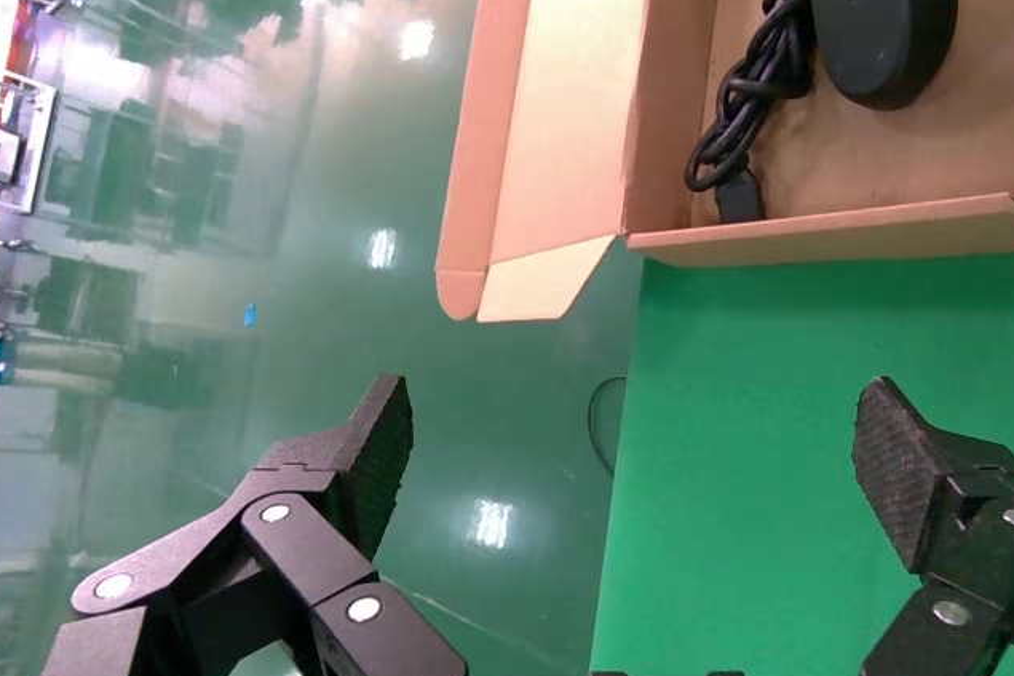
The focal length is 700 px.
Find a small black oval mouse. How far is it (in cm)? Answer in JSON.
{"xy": [883, 10], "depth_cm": 31.2}
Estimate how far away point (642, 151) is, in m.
0.398
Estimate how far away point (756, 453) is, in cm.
35.2
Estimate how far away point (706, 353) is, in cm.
37.7
